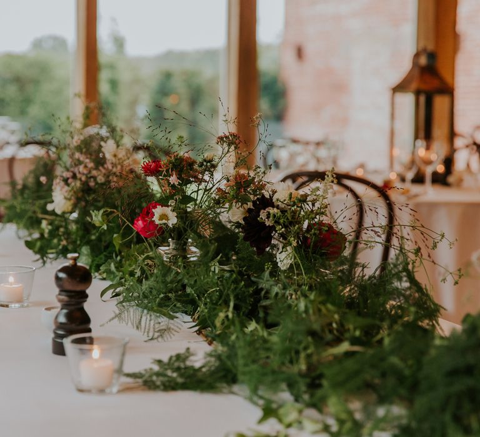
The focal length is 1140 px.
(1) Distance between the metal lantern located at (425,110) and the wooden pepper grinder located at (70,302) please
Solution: 2.67 m
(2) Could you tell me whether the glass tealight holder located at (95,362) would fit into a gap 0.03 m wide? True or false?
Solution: False
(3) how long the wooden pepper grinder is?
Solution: 0.13 m
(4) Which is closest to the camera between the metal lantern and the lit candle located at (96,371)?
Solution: The lit candle
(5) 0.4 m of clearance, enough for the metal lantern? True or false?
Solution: True
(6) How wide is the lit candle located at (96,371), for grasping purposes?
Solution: 0.04 m
